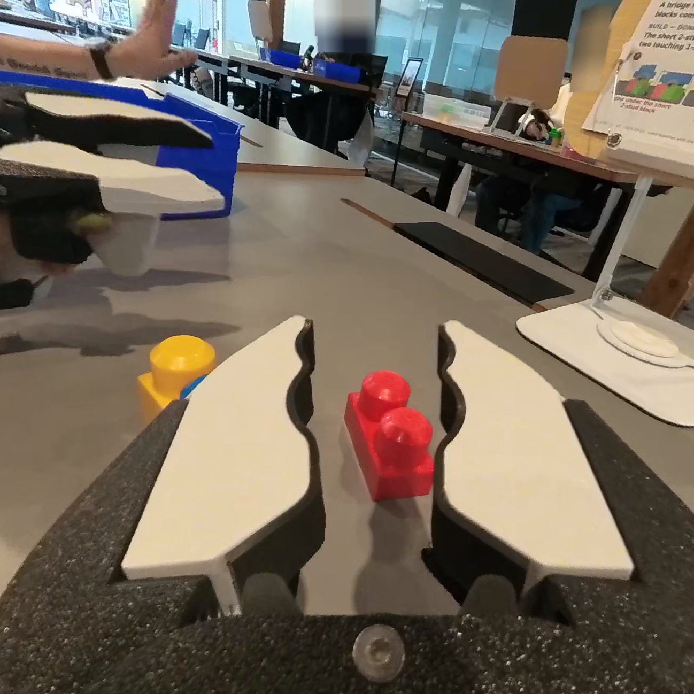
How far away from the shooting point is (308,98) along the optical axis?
354.5 cm

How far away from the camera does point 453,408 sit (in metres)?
0.093

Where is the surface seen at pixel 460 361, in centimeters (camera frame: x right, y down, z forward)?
(2.8, 0.4, 10.3)

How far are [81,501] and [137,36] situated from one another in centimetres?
88.3

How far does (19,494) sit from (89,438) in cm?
3.7

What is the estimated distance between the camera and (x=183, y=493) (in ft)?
0.240

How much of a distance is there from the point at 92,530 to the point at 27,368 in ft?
0.784

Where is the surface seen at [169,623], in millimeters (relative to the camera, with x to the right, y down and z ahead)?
(-22, 35, 56)

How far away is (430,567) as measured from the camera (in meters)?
0.185

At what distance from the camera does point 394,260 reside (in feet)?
1.661

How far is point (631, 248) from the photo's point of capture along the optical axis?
3459 millimetres

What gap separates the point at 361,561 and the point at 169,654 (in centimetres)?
14.9

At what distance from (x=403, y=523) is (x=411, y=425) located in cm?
4.7

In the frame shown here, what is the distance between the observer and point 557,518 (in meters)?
0.064

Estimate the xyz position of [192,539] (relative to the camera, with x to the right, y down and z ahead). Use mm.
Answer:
(-23, 29, 66)

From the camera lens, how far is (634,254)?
3444 mm

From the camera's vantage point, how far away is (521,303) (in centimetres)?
46.6

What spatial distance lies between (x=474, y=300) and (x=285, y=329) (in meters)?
0.360
